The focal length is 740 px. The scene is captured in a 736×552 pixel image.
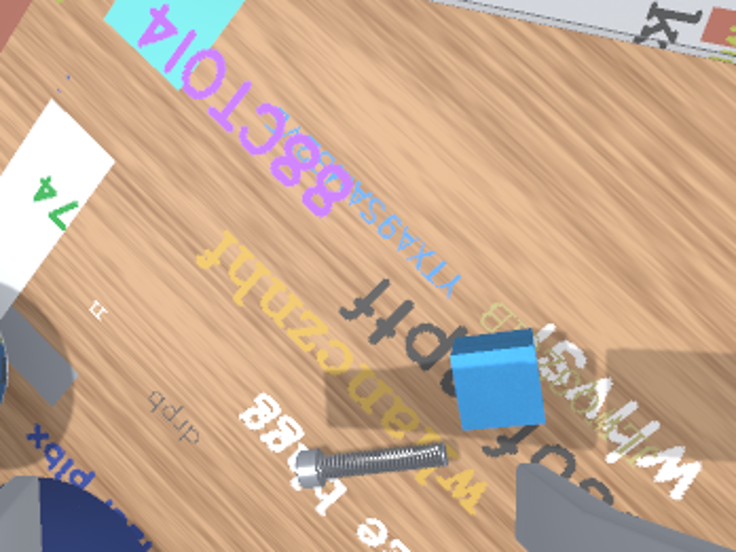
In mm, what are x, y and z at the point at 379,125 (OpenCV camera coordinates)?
(2, -44, 229)

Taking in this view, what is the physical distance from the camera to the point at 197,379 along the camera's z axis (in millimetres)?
252

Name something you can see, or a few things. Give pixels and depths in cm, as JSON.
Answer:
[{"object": "bolt", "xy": [366, 462], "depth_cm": 23.6}, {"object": "block", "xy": [498, 379], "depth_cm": 21.1}]

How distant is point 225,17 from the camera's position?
232mm

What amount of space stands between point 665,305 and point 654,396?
0.026 m

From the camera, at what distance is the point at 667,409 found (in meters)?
0.227

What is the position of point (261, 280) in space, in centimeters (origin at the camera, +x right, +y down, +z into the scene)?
(-3.5, 0.2, 24.2)

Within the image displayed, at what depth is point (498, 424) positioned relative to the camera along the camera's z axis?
8.39 inches

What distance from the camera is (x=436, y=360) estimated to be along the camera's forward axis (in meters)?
0.236

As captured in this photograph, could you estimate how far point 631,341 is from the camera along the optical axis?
0.740ft

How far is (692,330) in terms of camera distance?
22.3 centimetres

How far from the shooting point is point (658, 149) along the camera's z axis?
21.7cm
